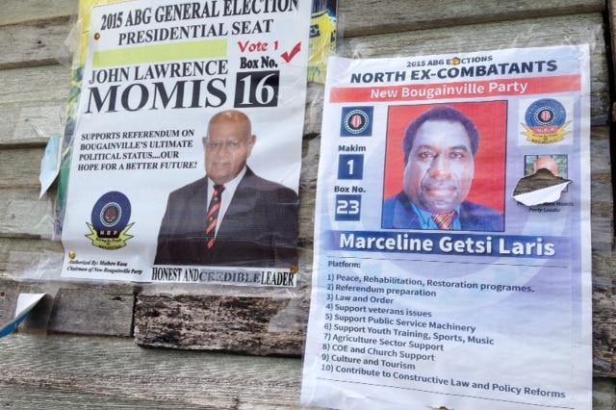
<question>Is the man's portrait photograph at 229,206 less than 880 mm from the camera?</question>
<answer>No</answer>
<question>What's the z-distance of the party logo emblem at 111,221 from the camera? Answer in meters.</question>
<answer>1.158 m, roughly.</answer>
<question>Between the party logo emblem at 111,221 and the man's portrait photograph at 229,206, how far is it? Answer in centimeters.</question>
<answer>I'd say 16.0 cm.</answer>
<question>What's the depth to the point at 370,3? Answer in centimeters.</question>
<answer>About 113.5 cm.</answer>
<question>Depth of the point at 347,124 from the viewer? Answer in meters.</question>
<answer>Approximately 1.089 m.</answer>
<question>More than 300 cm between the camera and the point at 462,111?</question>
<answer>No</answer>
